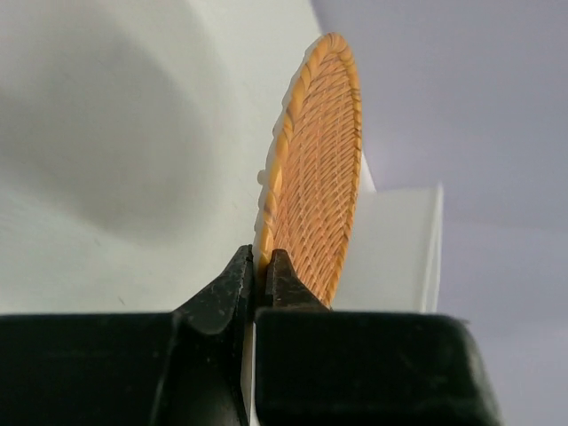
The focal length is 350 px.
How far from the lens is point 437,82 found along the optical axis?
571 mm

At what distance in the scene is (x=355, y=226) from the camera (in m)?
0.589

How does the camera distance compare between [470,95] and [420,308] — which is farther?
[470,95]

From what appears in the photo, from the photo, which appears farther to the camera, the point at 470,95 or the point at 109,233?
the point at 470,95

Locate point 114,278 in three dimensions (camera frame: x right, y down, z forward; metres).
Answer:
(-0.114, 0.043, 0.241)

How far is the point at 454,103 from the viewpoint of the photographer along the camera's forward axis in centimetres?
60.6

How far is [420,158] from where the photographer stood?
78.3 centimetres

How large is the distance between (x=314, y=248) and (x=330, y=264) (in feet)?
0.102

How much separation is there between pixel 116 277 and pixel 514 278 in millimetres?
932

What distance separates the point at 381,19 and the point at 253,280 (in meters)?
0.507

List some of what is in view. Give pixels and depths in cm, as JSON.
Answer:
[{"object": "woven orange plate", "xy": [315, 169], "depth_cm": 18.4}]

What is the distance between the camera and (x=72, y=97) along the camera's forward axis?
207 mm

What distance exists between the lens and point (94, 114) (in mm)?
220

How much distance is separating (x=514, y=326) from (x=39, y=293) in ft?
3.140

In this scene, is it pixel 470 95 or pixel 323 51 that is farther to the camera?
pixel 470 95

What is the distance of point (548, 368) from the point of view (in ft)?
2.509

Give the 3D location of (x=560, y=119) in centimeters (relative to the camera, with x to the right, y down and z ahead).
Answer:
(47.4, -16.2, 57.7)

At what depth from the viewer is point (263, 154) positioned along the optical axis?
0.408 meters
